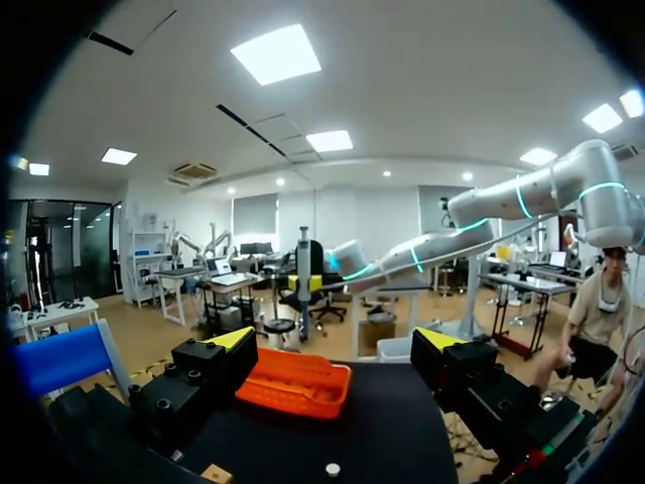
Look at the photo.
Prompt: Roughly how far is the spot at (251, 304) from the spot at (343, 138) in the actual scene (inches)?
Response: Around 100.3 in

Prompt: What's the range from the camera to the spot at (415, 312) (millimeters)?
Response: Around 1722 mm

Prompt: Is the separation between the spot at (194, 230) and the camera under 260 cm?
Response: Nope

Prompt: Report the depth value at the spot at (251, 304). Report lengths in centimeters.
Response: Around 248.7 cm

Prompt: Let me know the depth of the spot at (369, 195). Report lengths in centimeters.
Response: Around 510.7 cm

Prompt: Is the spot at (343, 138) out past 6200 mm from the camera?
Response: Nope

